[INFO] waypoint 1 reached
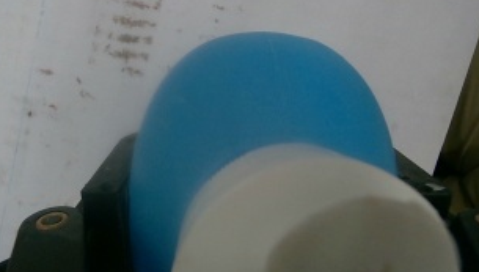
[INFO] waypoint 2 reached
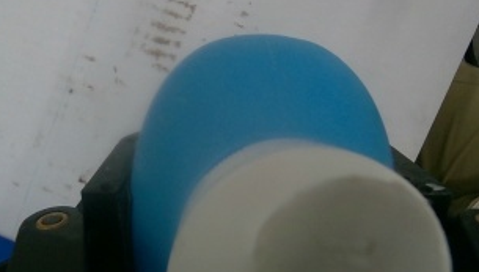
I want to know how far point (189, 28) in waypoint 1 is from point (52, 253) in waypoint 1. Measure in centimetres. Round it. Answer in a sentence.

Point (52, 253) in waypoint 1 lies at a distance from point (189, 28) in waypoint 1 of about 20 cm.

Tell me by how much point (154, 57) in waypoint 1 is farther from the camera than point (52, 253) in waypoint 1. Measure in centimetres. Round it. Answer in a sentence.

Along the optical axis, point (154, 57) in waypoint 1 is offset behind point (52, 253) in waypoint 1 by 17 cm.

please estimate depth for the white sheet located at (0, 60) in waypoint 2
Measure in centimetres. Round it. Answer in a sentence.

The distance between the lens and the white sheet located at (0, 60) in waypoint 2 is 27 cm.

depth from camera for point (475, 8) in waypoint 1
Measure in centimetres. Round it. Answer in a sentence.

Point (475, 8) in waypoint 1 lies at roughly 25 cm from the camera.

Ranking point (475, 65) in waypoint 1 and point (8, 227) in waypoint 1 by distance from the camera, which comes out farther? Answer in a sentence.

Of point (475, 65) in waypoint 1 and point (8, 227) in waypoint 1, the more distant from the viewpoint is point (475, 65) in waypoint 1.

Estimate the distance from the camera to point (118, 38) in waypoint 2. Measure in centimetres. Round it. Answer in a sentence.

The camera depth at point (118, 38) in waypoint 2 is 27 cm.

